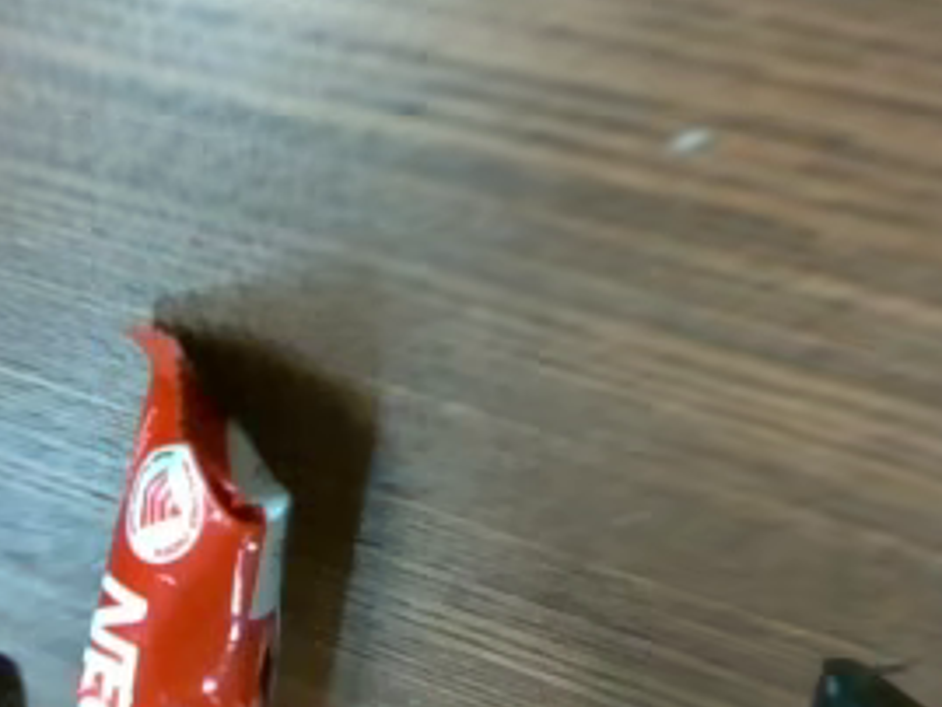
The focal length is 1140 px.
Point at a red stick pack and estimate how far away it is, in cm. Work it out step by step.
Position in the image: (173, 684)
Opposite edges: (91, 624), (271, 653)
Size in pixels = √((271 - 91)² + (653 - 624)²) = 182 px
Physical size ≈ 2.3 cm
Depth = focal length × physical size / size in pixels = 1140 × 2.3 / 182 = 14.4 cm
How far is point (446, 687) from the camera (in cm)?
15.2
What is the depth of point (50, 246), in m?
0.155
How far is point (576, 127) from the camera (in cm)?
12.7
